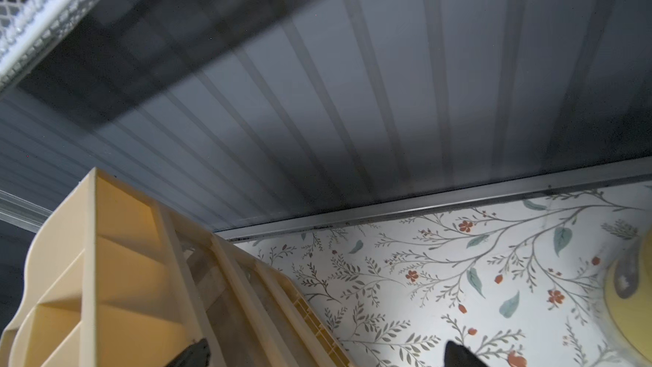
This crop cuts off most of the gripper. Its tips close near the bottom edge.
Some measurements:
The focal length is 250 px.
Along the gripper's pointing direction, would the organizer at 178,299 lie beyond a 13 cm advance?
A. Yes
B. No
B
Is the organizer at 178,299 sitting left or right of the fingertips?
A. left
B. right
A
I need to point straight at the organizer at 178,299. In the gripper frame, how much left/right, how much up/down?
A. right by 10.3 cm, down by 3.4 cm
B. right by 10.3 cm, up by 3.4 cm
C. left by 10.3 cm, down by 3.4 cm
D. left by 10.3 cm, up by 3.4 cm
C
